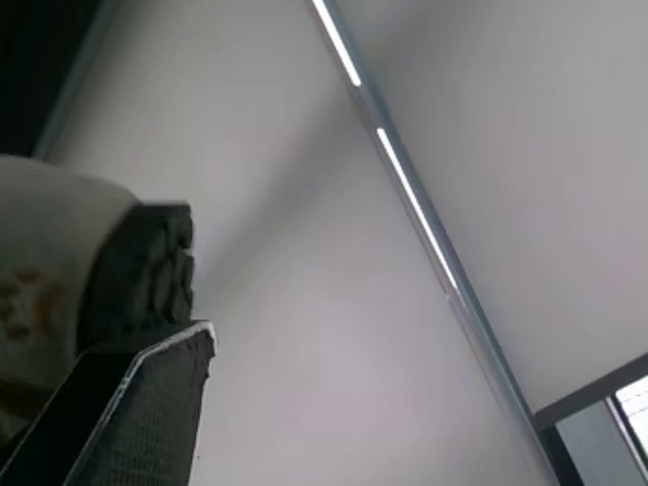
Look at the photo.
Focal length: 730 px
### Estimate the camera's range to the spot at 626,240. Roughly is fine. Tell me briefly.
About 1010 mm.

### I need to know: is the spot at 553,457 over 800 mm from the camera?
yep

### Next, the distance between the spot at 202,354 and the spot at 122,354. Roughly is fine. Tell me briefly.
26 mm or so.

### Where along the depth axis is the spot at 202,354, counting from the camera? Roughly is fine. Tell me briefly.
Around 109 mm.

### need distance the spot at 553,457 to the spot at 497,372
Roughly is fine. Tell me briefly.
I get 162 mm.

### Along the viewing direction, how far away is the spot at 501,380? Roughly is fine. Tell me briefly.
It's roughly 1169 mm from the lens.

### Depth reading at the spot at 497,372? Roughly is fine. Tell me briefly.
Close to 1171 mm.

